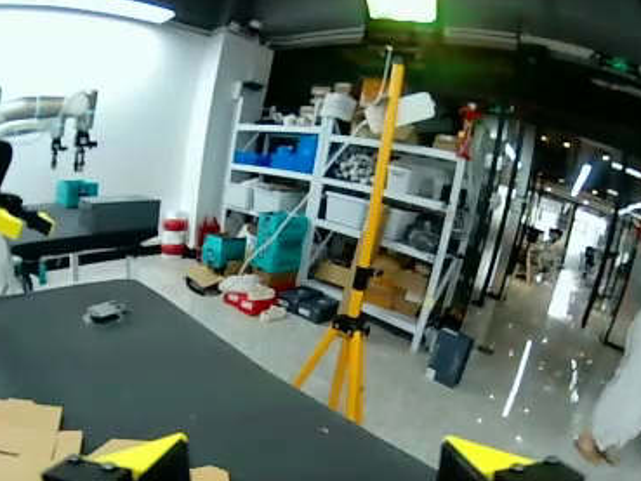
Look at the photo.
Q1. the depth at pixel (475,375)?
[A] 439 cm [B] 117 cm [C] 227 cm [D] 849 cm
A1. C

Q2. Work out how much farther pixel (586,261) lies from the camera than pixel (271,287) does.
[A] 65 cm [B] 195 cm [C] 37 cm [D] 112 cm
A2. D

Q3. What distance separates pixel (301,179) from the camera?
[A] 562 cm [B] 203 cm [C] 122 cm [D] 337 cm
A3. D

Q4. Estimate how far from the lens pixel (431,408) is.
[A] 100 cm [B] 180 cm
A4. B

Q5. depth of pixel (278,230)
[A] 494 cm [B] 161 cm [C] 282 cm
A5. C

